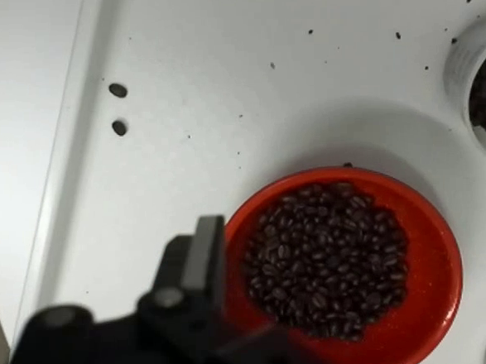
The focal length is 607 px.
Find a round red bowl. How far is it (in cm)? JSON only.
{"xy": [436, 270], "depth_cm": 42.1}
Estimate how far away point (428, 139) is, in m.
0.422
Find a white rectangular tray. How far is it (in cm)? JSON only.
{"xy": [207, 22], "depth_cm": 40.1}
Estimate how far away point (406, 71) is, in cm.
40.7
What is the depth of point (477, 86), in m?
0.380
